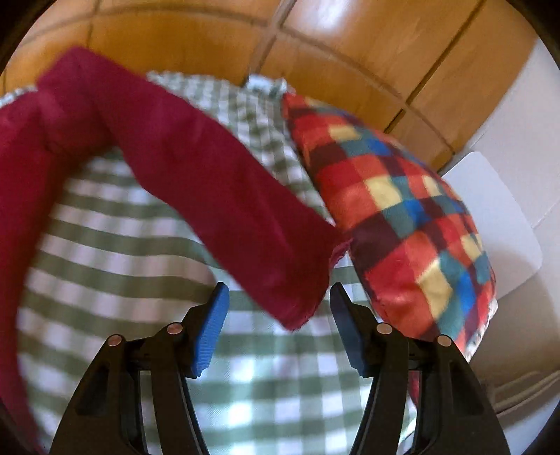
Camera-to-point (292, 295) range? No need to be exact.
about 0.13 m

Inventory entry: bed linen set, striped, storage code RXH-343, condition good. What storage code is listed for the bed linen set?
The storage code listed is RXH-343.

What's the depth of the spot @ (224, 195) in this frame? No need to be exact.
about 0.15 m

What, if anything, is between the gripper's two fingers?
A corner of maroon cloth

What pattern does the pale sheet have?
Stripes

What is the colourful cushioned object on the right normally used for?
Resting the head on

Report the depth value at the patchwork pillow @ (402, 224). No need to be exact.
about 0.17 m

